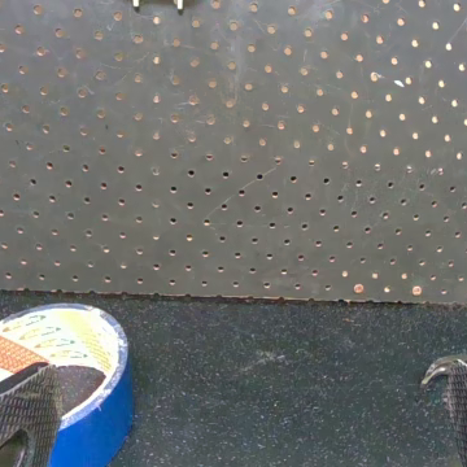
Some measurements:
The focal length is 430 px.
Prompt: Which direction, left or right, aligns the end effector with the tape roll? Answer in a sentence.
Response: To line up with the tape roll, the gripper must shift left.

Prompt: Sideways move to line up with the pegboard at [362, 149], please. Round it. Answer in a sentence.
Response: I need to move sideways to line up with the pegboard, and the move is 8 cm right.

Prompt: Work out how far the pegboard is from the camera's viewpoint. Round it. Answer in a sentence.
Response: Along the camera's viewing axis, the pegboard is 32 cm out.

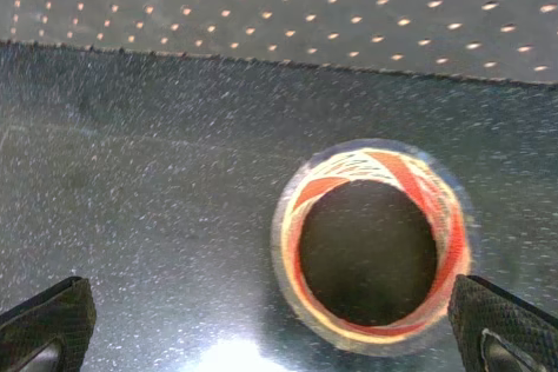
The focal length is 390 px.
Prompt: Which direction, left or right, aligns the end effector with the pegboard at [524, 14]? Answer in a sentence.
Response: To line up with the pegboard, the gripper must shift right.

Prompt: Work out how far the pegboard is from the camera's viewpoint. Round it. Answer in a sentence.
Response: Along the camera's viewing axis, the pegboard is 19 cm out.

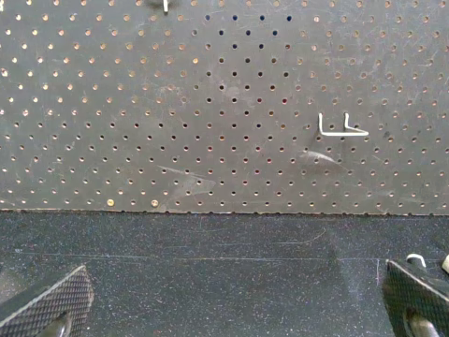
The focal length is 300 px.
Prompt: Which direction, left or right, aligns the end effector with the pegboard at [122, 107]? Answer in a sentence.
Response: To line up with the pegboard, the gripper must shift left.

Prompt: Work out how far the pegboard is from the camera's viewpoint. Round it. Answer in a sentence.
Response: Along the camera's viewing axis, the pegboard is 32 cm out.

